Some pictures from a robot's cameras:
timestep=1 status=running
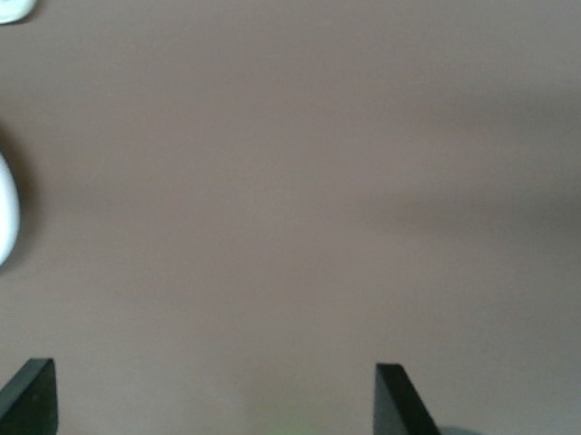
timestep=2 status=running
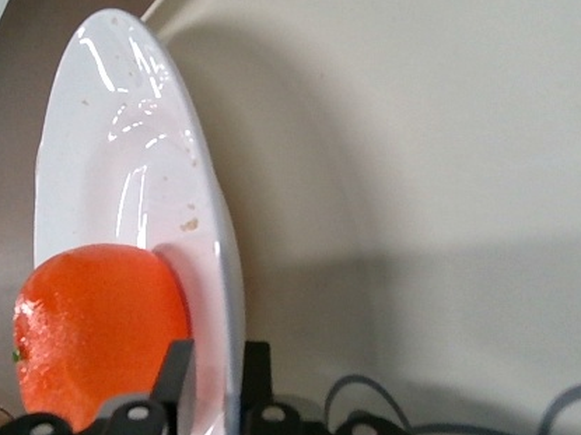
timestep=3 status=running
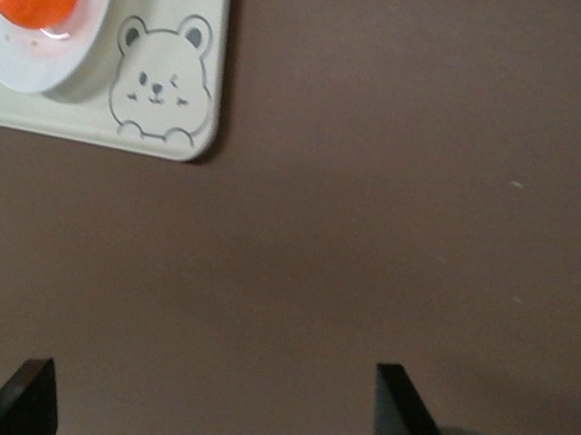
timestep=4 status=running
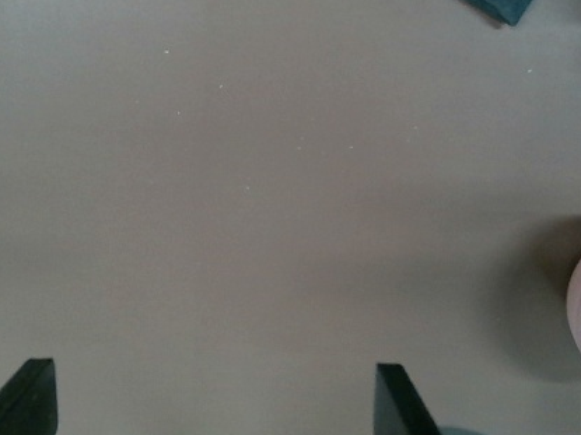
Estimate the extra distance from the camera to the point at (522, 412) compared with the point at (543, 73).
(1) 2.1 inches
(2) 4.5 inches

2

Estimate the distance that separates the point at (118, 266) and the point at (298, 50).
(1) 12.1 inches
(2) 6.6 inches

1

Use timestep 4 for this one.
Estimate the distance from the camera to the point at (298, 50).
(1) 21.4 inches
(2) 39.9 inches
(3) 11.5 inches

1

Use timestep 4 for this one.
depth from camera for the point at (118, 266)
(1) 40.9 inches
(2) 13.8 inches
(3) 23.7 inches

3

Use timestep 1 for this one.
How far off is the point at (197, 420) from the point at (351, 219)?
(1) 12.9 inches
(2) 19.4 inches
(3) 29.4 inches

1

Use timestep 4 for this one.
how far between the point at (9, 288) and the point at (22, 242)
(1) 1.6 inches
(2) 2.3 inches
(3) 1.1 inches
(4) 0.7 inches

2

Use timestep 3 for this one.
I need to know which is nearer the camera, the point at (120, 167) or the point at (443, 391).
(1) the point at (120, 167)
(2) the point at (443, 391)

2

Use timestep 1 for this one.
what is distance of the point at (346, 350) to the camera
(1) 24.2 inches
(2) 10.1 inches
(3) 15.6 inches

1

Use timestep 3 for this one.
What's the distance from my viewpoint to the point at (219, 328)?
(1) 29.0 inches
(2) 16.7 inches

2

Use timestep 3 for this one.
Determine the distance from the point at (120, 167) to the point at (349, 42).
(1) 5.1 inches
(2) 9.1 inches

2

